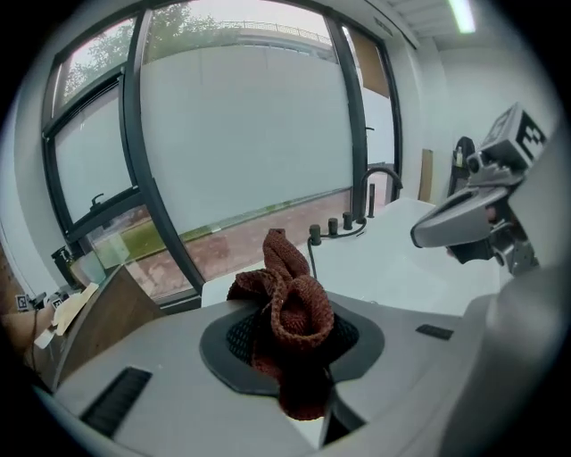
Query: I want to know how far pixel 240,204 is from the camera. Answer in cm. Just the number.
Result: 86.9
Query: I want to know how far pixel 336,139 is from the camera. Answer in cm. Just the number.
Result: 98.1
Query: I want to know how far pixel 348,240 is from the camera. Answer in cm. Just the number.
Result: 58.4
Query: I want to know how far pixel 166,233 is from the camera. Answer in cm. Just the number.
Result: 65.7
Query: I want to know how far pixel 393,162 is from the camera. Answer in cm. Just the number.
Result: 142.2
